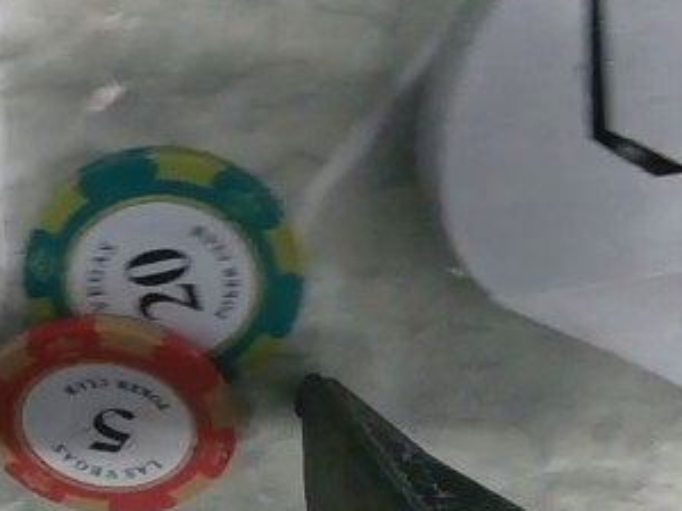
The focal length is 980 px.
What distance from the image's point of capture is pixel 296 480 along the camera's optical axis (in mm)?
161

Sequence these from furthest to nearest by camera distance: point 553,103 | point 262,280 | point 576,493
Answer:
point 576,493 > point 262,280 > point 553,103

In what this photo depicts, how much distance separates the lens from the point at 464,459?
162mm

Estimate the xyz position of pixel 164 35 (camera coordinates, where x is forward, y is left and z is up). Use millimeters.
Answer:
(123, 22, 28)

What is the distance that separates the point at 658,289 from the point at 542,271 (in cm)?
1.6

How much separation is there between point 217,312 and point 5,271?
0.031m

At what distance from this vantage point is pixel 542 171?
122 millimetres

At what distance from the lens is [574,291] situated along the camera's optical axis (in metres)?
0.130

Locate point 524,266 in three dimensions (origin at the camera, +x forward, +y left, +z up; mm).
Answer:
(127, -22, -1)

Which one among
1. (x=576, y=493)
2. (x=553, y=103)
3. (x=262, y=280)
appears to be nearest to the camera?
(x=553, y=103)

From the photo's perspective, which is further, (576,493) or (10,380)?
(576,493)

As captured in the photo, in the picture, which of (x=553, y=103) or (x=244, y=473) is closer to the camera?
(x=553, y=103)

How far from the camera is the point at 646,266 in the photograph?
12.9 cm

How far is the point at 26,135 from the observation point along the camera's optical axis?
0.127 m

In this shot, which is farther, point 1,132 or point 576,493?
point 576,493

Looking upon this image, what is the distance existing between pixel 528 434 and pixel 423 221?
0.141 ft

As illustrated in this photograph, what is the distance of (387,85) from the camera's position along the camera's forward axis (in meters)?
0.130

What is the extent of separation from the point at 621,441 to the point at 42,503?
0.309 feet

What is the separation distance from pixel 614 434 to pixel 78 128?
0.316 feet

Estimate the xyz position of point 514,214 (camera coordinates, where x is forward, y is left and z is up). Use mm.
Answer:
(124, -20, 5)

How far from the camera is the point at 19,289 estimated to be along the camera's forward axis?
0.138 m

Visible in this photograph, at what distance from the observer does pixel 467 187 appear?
12.2cm
